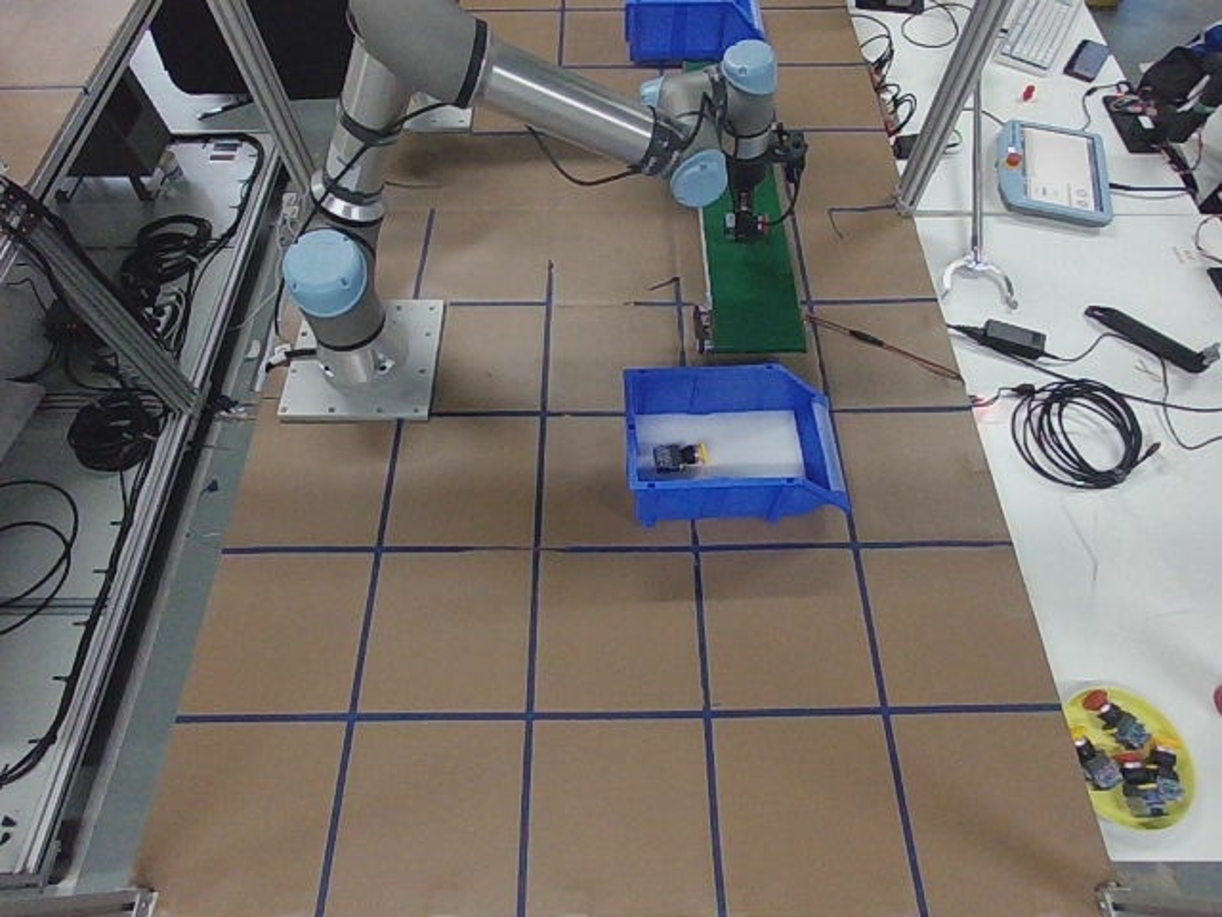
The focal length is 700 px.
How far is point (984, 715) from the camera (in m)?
0.937
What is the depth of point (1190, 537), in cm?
114.0
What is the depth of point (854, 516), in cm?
108.3
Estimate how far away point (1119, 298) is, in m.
1.389
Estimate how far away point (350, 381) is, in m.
1.182
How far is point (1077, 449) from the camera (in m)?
1.204
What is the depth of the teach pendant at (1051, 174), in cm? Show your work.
Endpoints: (994, 167), (1108, 180)
Actual span ≈ 24.1 cm
Span in pixels = √((1108 − 994)² + (180 − 167)²) = 115 px
Distance from the camera = focal length × actual span ÷ span in pixels = 700 × 24.1 ÷ 115 = 146.7 cm
